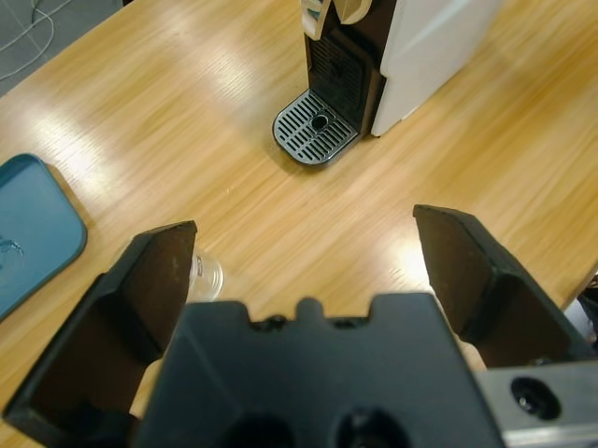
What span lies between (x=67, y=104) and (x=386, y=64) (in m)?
0.41

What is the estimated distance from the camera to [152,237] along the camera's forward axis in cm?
8.9

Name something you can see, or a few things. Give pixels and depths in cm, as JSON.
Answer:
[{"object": "cup", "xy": [205, 275], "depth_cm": 26.3}]

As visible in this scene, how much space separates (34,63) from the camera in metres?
1.33

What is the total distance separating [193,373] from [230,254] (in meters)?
0.28

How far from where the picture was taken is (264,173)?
336 mm

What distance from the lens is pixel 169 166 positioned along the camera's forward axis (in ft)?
1.12

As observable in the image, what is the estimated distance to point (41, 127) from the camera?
0.36 meters

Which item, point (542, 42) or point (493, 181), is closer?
point (493, 181)

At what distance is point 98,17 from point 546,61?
1958mm

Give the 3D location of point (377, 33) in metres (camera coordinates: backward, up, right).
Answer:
(-0.202, 0.153, 0.052)

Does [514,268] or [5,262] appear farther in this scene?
[5,262]

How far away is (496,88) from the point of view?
35.0 centimetres

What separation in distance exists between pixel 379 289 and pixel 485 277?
0.758 feet

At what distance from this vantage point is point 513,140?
333 mm

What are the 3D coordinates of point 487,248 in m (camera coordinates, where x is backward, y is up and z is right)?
(-0.078, -0.002, 0.051)

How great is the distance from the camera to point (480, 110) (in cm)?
34.4

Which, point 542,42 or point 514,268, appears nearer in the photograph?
point 514,268
